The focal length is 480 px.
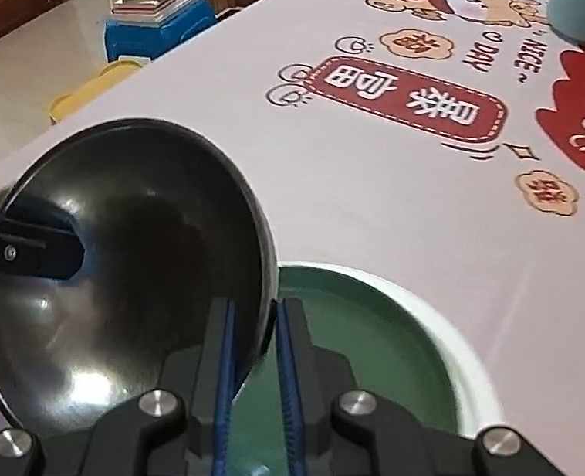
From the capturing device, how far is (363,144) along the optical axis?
0.403 metres

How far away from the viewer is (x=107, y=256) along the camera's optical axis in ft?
0.537

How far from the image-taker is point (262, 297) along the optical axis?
0.129 m

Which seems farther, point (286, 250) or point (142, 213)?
point (286, 250)

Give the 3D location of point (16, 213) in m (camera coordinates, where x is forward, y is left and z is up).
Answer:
(0.151, 0.100, 0.007)

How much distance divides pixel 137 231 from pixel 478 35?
1.774ft

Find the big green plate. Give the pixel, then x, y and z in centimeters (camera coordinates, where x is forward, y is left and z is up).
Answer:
[367, 350], at (24.5, -4.0, -6.0)

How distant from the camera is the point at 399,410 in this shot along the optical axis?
8.0cm

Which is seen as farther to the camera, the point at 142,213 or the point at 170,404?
the point at 142,213

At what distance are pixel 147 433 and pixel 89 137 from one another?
120mm

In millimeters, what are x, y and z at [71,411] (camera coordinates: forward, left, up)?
(138, 72, -60)

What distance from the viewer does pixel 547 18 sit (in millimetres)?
554

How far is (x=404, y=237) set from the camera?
33.4 centimetres

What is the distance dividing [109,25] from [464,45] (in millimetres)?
1175

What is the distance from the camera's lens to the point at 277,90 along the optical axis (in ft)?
1.539

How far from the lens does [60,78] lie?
213.3 centimetres

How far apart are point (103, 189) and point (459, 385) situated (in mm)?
204

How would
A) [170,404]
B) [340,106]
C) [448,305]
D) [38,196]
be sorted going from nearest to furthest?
[170,404], [38,196], [448,305], [340,106]
